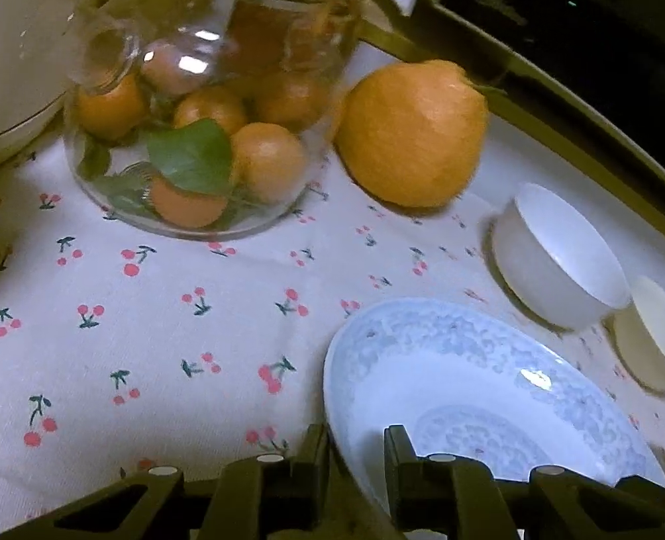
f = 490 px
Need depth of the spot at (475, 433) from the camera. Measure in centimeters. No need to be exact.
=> 20 cm
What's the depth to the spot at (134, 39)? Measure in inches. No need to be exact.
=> 6 in
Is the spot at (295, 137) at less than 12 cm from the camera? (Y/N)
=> N
